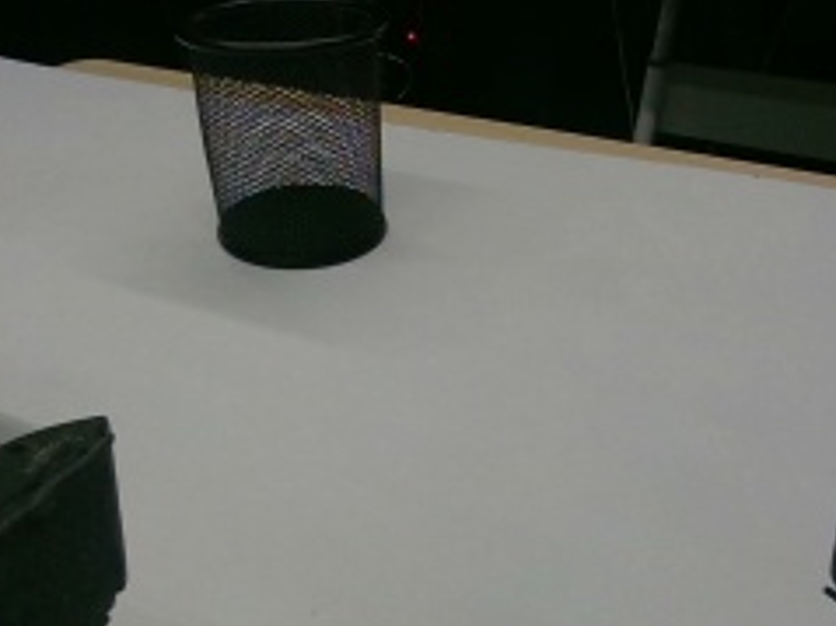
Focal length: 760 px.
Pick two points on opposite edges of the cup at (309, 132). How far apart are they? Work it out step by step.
Actual size ≈ 7.5 cm
Edge pixels: (206, 134), (381, 131)
Size in the image = √((381 − 206)² + (134 − 131)²) = 175 px
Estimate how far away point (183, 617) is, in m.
0.20
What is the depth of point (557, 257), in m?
0.36
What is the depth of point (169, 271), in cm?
34.7
